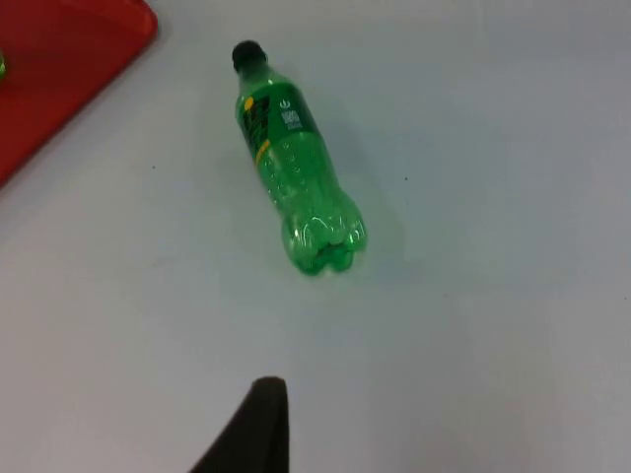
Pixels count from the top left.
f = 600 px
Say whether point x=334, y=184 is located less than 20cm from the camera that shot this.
Nope.
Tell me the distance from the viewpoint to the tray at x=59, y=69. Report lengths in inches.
23.0in.
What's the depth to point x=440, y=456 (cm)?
37.8cm.
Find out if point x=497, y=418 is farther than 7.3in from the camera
Yep.
